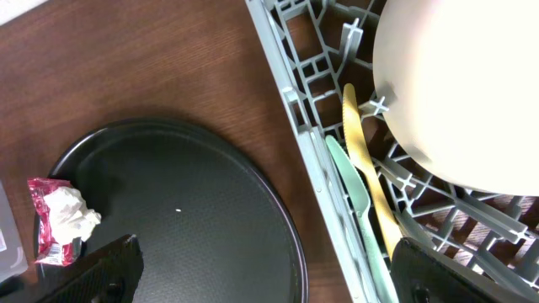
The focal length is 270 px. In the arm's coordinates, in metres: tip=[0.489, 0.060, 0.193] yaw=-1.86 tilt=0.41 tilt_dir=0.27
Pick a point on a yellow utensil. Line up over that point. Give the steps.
Yellow utensil: at (354, 138)
Where the gripper would land: (310, 169)
Error right in the picture ~ 0.042 m
Error up in the picture ~ 0.034 m
Picture right, in the arm's axes = (cos(yaw), sin(yaw)) = (cos(-1.86), sin(-1.86)) = (-0.285, -0.958)
Picture up, in the arm's axes = (-sin(yaw), cos(yaw)) = (0.958, -0.285)
Move = error right * picture right + error up * picture up = 0.042 * (-0.285, -0.958) + 0.034 * (0.958, -0.285) = (0.021, -0.050) m
New position = tip + move = (0.489, 0.060) + (0.021, -0.050) = (0.510, 0.010) m
Length of the move = sqrt(0.021**2 + (-0.050)**2) = 0.054 m
Lined up to begin with (within 0.02 m)? 0.054 >= 0.02, so no
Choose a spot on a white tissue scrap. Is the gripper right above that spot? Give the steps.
White tissue scrap: at (73, 220)
Where the gripper would land: (310, 169)
Error right in the picture ~ -0.279 m
Error up in the picture ~ -0.069 m
Picture right, in the arm's axes = (cos(yaw), sin(yaw)) = (cos(-1.86), sin(-1.86)) = (-0.285, -0.958)
Picture up, in the arm's axes = (-sin(yaw), cos(yaw)) = (0.958, -0.285)
Move = error right * picture right + error up * picture up = -0.279 * (-0.285, -0.958) + (-0.069) * (0.958, -0.285) = (0.013, 0.287) m
New position = tip + move = (0.489, 0.060) + (0.013, 0.287) = (0.502, 0.347) m
Length of the move = sqrt(0.013**2 + 0.287**2) = 0.287 m
Lined up (within 0.02 m)? 0.287 >= 0.02, so no
